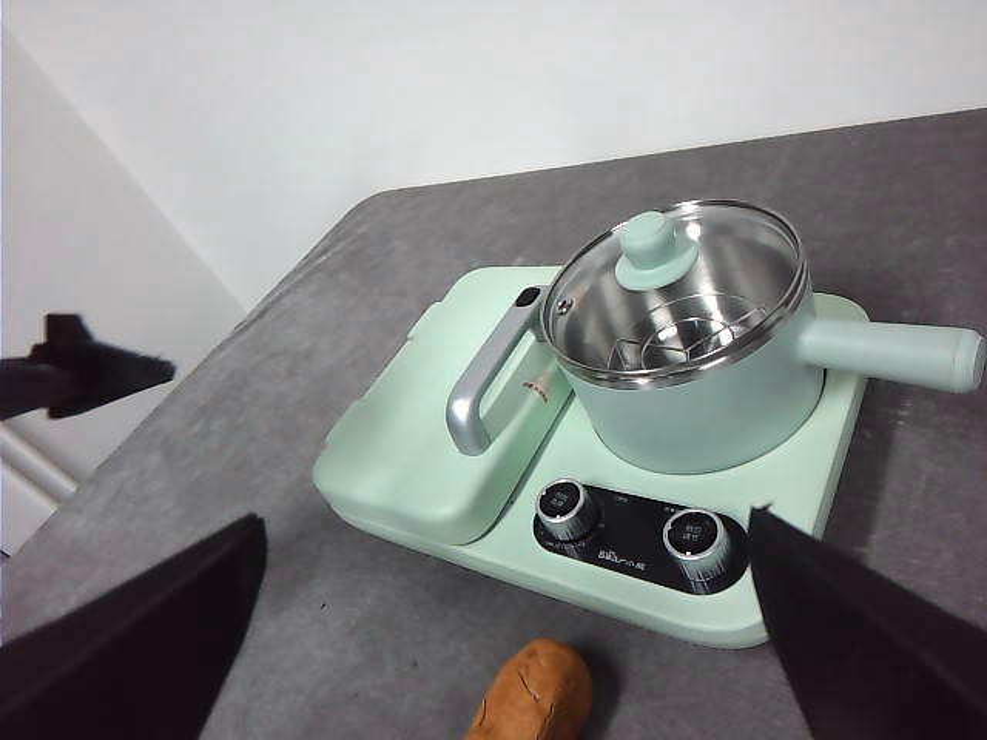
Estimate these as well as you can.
1. Before the grasp: does the knob at (566, 509) fit within a 2 centimetres grip aperture? (Y/N)
N
2. So how long's the lid, in cm? Round it.
15 centimetres
3. What is the distance between the pot at (687, 338) and the knob at (566, 509), measured point to point, in cm? Round it.
13 centimetres
